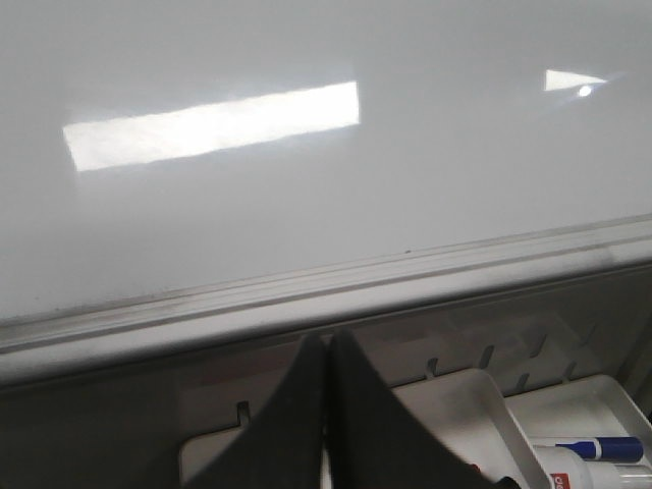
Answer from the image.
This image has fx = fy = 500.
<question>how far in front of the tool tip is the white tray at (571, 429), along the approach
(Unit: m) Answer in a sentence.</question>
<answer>The axial distance from the jaws to the white tray at (571, 429) is 0.200 m.</answer>
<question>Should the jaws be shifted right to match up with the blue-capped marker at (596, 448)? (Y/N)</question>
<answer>Y</answer>
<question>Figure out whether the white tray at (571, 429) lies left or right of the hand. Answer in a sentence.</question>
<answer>In this image, the white tray at (571, 429) sits on the gripper's right.</answer>
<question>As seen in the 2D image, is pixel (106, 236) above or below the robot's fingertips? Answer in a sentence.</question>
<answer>Pixel (106, 236) appears above the robot's fingertips in the 2D image.</answer>
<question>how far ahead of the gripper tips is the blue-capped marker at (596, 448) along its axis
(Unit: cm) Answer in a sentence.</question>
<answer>The along-axis distance from the fingertips to the blue-capped marker at (596, 448) works out to 17.9 cm.</answer>
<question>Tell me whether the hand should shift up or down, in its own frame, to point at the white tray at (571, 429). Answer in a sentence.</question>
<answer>To aim directly at the white tray at (571, 429), the end effector must shift, in its own frame, down.</answer>
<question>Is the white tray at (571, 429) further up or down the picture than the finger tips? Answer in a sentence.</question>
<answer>In the picture, the white tray at (571, 429) appears further down.</answer>
